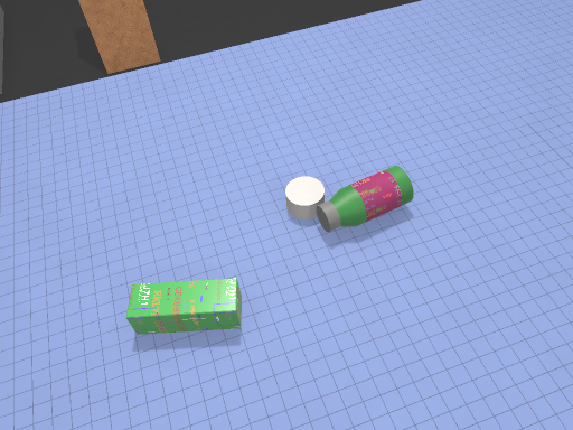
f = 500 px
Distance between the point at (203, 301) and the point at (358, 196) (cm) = 18.8 centimeters
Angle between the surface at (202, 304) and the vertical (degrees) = 90°
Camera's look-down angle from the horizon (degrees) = 52°
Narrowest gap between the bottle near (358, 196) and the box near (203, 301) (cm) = 11.0 centimeters
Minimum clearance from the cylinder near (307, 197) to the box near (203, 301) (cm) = 11.1 centimeters
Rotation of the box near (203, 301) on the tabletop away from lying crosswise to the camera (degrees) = 2°
